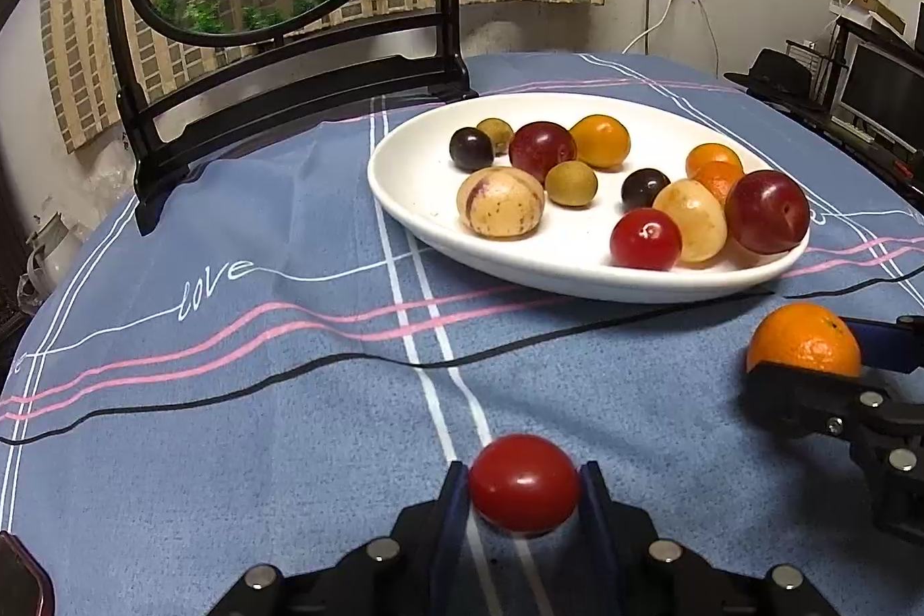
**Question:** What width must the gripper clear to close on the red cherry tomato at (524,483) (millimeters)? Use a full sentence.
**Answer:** The red cherry tomato at (524,483) measures 30 mm across.

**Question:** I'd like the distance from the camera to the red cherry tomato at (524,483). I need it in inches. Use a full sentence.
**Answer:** The depth of the red cherry tomato at (524,483) is 4 in.

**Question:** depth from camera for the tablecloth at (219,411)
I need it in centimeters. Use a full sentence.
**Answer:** The range from the camera to the tablecloth at (219,411) is 14 cm.

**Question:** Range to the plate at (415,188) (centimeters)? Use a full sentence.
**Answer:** The camera sees the plate at (415,188) at a depth of 21 cm.

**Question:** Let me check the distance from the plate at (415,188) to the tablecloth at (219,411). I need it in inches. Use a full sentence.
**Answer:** distance from the plate at (415,188) to the tablecloth at (219,411) is roughly 6 in

